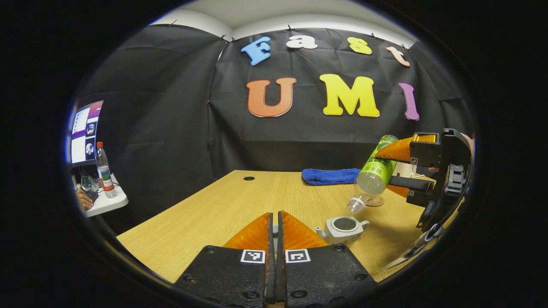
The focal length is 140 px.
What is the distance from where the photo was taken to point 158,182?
1.674 feet

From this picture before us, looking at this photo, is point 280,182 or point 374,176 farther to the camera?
point 280,182

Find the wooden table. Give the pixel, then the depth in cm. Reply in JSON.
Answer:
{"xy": [222, 209], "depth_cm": 31.6}

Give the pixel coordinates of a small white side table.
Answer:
(105,203)

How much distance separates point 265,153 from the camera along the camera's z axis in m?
0.727

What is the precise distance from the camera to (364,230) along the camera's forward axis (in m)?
0.195

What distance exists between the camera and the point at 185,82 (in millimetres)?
571

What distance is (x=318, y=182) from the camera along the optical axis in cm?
49.9

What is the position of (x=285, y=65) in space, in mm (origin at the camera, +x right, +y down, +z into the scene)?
(71, -654, 676)

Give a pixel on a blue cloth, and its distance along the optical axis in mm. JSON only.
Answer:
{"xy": [329, 176], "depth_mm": 534}

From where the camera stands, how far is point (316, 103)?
643mm

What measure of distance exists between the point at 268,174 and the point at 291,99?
1.561 ft

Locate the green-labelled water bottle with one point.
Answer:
(376, 173)

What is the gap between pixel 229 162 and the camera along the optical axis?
2.649 ft

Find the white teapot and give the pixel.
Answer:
(342,229)

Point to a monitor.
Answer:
(83,130)

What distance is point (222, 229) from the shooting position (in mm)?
231

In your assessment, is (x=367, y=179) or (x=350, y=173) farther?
(x=350, y=173)

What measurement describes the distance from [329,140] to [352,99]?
0.300 m

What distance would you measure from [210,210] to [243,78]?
85.7cm

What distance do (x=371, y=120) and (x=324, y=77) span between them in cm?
37.4

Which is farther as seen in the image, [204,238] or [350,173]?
[350,173]

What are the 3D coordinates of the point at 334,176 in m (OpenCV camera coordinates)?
(0.255, 0.091, 0.532)
